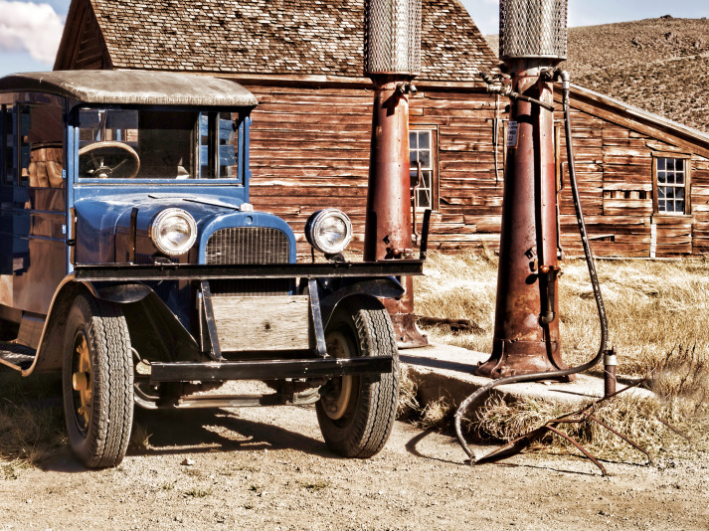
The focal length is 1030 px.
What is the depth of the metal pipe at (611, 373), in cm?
637.1
